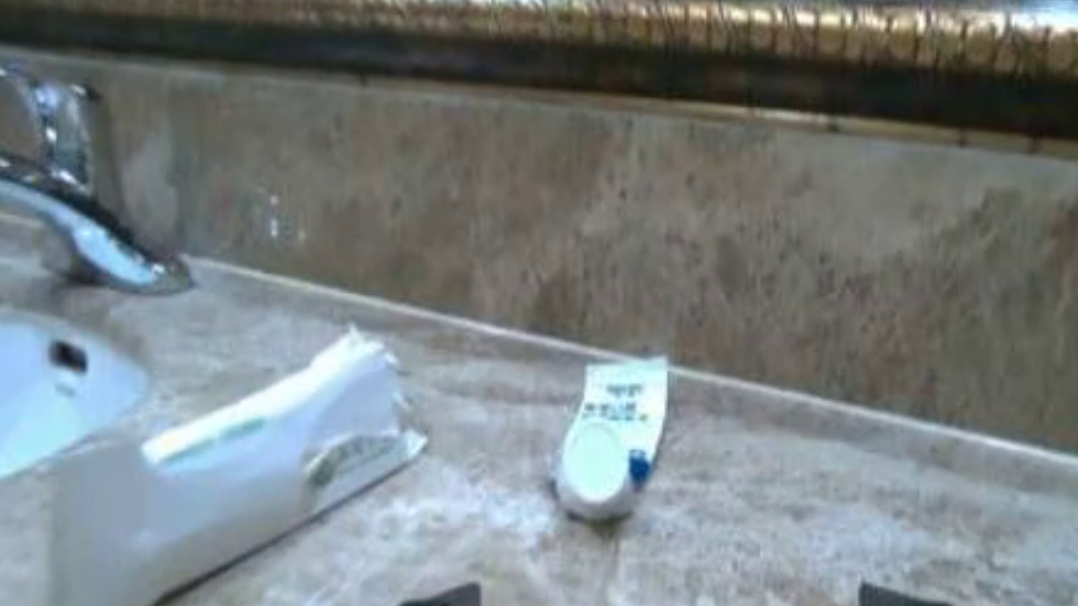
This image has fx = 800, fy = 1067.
[INFO] distant one of the white packet, the small tube: The small tube
[INFO] direct distance the small tube–the white packet: 0.158 m
[INFO] the white packet length estimate: 0.153 m
